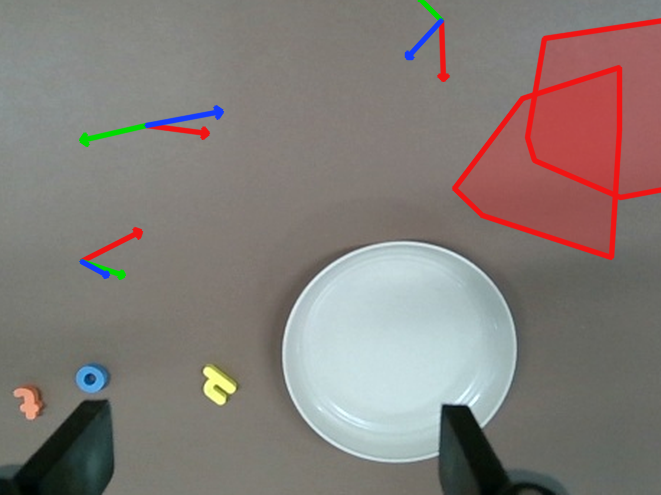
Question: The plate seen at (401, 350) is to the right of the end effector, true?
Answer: Yes

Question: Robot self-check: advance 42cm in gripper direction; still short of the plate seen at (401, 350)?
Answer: No

